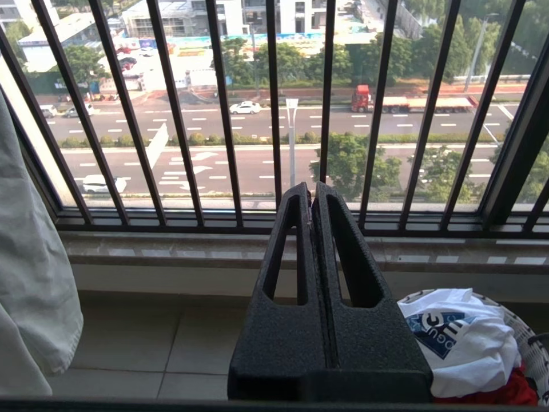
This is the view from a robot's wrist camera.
Operator: Tell me the distance from the viewpoint to the spot at pixel 447,245. In mm, please. A rough figure will do.
Robot: approx. 1168 mm
Operator: What's the spatial distance between the spot at pixel 162,233 and the spot at pixel 192,270 (mm)? A rough figure will do.
Robot: approx. 161 mm
Operator: distance from camera to the spot at pixel 276,189 (mm)? A rough figure will do.
Robot: approx. 1097 mm
Operator: Is the distance from the camera to the spot at pixel 229,86 smaller than the distance from the camera to the spot at pixel 162,233?
Robot: yes
Operator: How far does the spot at pixel 148,298 lie from the point of view of this shot (mm)? A rough figure will do.
Robot: approx. 1352 mm
Operator: Ranking the spot at pixel 16,185 and the spot at pixel 192,270 by distance from the camera, which comes out farther?
Robot: the spot at pixel 192,270
Operator: What is the direct line distance between the spot at pixel 276,189 and the spot at pixel 148,298 (mm)? A rough figure will do.
Robot: approx. 650 mm
